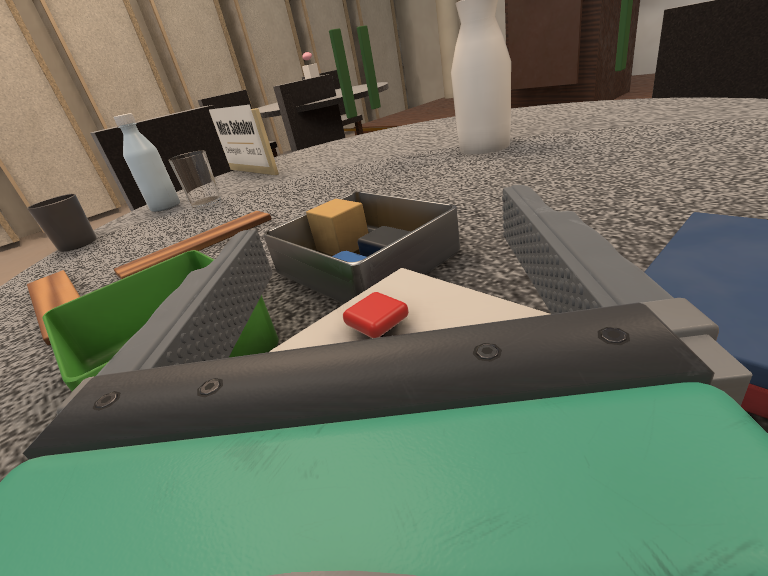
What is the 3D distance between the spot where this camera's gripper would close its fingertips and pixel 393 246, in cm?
16.1

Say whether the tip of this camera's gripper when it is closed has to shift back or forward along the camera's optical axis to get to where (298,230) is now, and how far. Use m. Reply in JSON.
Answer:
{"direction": "forward", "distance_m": 0.272}

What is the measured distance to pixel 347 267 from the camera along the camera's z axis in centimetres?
32.8

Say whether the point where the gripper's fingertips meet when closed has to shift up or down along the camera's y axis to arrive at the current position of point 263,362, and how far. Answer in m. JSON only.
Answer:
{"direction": "down", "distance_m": 0.039}

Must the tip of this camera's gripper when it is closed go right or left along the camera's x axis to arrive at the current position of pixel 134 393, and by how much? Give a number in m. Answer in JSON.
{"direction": "left", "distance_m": 0.046}

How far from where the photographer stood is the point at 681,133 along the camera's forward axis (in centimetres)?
63.1

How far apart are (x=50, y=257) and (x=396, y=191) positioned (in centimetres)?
58.6

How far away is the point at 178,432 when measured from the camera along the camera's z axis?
2.57 inches

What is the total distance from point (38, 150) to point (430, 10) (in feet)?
17.68

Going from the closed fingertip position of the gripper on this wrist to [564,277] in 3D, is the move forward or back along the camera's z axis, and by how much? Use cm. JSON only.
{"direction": "back", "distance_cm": 7.1}

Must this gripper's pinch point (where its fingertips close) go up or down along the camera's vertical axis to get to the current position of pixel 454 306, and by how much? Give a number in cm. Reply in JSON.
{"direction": "down", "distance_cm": 3.6}

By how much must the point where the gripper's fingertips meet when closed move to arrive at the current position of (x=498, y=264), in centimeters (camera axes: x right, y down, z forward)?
(11.0, 0.3, 19.8)

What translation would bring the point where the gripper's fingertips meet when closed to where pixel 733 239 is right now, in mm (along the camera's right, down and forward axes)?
(252, -10, 104)

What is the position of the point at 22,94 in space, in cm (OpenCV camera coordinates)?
(-319.2, -170.8, 354.0)

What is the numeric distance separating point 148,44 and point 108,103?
935mm

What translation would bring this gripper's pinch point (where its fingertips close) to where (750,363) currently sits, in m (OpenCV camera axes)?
(0.179, 0.062, 0.010)

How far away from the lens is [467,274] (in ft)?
1.23

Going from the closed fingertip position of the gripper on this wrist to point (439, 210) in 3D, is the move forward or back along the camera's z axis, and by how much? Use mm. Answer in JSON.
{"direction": "forward", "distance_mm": 229}

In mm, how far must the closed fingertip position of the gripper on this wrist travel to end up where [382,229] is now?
238

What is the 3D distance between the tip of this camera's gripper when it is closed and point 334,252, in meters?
0.27
